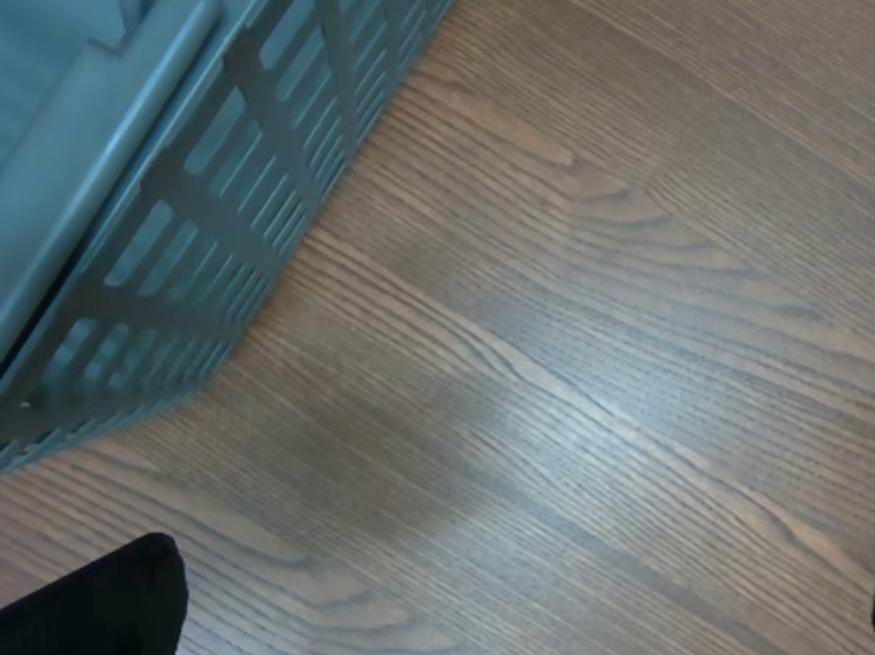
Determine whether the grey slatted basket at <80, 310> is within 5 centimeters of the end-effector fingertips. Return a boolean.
False
